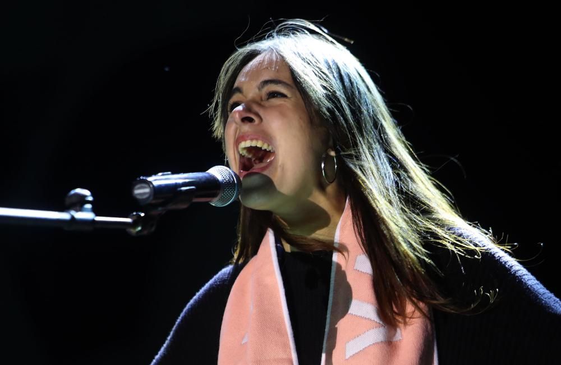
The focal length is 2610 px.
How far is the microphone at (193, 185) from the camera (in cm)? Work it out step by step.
Edge pixels: (132, 191), (240, 185)
Actual size across the line of sight ~ 15.2 cm
Size in pixels = sqrt((240 - 132)**2 + (191 - 185)**2) = 108 px
Depth = focal length * actual size / size in pixels = 2610 * 15.2 / 108 = 367.3 cm
